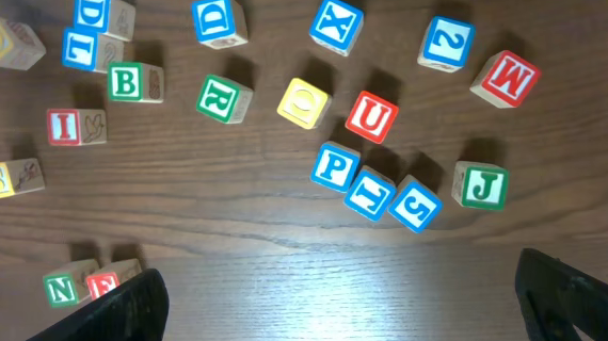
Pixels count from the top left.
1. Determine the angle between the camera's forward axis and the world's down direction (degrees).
14
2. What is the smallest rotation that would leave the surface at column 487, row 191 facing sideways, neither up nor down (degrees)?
89
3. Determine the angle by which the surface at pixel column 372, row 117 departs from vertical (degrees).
89
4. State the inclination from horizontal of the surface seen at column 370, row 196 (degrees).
1
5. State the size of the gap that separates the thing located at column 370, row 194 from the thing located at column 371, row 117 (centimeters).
2
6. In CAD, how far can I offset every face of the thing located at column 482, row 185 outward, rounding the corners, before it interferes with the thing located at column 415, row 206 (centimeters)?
1
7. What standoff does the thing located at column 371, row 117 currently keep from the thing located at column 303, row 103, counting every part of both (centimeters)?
2
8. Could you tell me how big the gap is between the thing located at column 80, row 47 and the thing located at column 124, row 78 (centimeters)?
1
